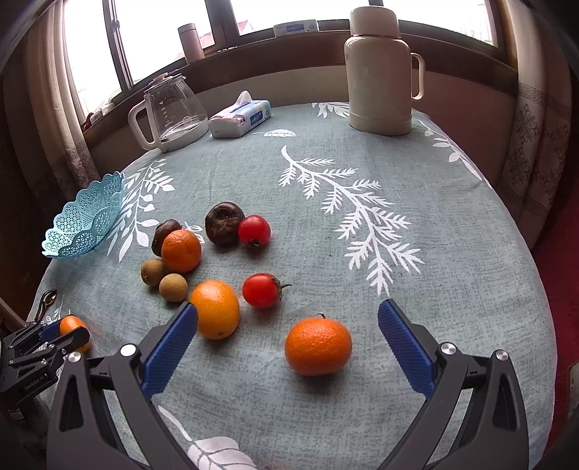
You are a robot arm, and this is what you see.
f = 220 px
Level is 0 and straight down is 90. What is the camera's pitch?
45 degrees
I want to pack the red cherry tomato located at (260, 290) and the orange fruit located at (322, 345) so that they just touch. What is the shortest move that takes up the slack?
3 cm
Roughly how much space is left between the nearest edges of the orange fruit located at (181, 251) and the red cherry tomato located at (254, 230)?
4 cm
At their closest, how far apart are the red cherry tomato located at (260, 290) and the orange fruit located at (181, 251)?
6 cm
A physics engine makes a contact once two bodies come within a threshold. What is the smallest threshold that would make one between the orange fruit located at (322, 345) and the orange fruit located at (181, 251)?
12 cm
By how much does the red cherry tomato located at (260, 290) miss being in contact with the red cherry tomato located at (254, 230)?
4 cm
